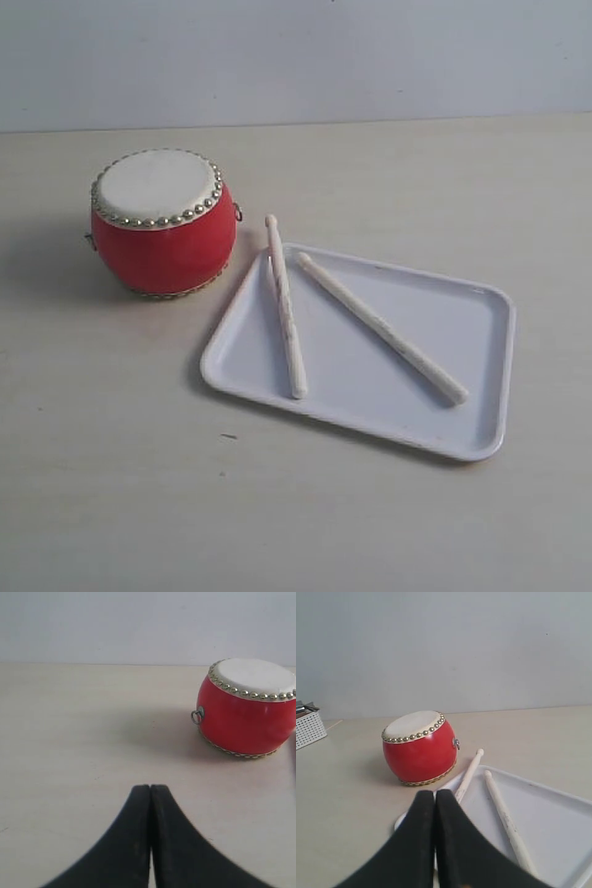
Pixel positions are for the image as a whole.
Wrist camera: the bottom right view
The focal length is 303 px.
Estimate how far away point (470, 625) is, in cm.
70.3
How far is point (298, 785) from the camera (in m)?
0.730
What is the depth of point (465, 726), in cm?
75.2
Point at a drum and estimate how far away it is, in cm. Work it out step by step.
Location: (419, 749)
Endpoints: (387, 764), (453, 731)
Apparent span = √((453 − 387)² + (764 − 731)²) = 74 px
True span ≈ 13.5 cm
Depth = focal length × true span ÷ apparent span = 303 × 13.5 ÷ 74 = 55.3 cm
